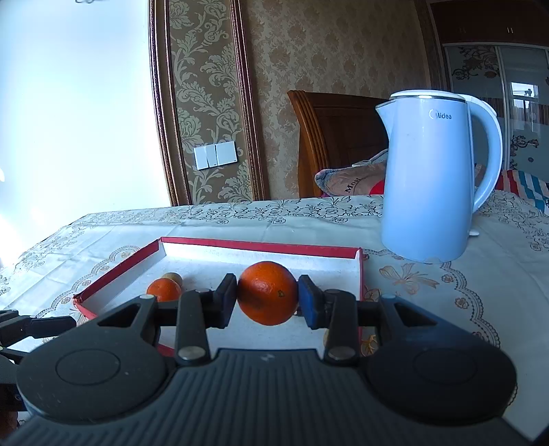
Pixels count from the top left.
Measured point to point, the surface at (176, 296) and the surface at (258, 50) are 116 centimeters apart.
Looking through the camera, the surface at (185, 31) is about 79 centimeters away.
In camera coordinates, the surface at (59, 308) has a depth of 27 centimeters.
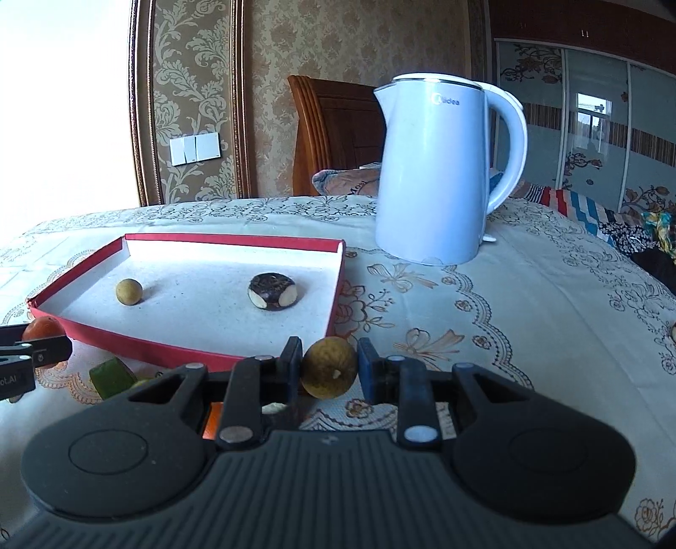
Measured point to point, the surface at (368, 167) and the surface at (213, 388) are 133 centimeters apart.
Looking through the camera, the surface at (171, 136) is about 85 centimeters away.
In camera coordinates, the surface at (242, 167) has a depth of 108 centimeters.
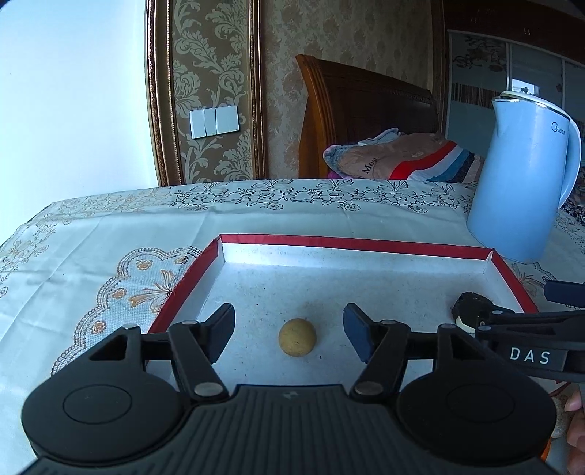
Measured point to point, the surface at (176, 30) and the surface at (483, 71) are 348 centimeters apart.
Looking through the camera, the surface at (449, 223) is about 38 centimeters away.
In camera coordinates, the surface at (497, 82) has a depth of 213 centimeters.
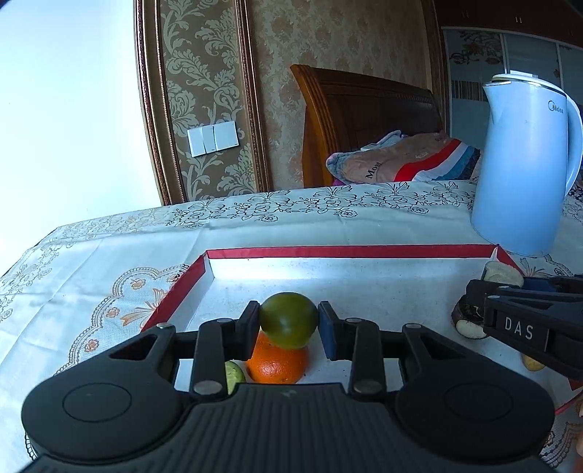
Measured point to point, the surface at (276, 170) and the surface at (81, 187) are 74 centimeters apart.
Looking through the camera, the surface at (270, 35) is about 87 centimeters away.
In camera coordinates, the surface at (81, 187) has a depth of 62 centimeters.
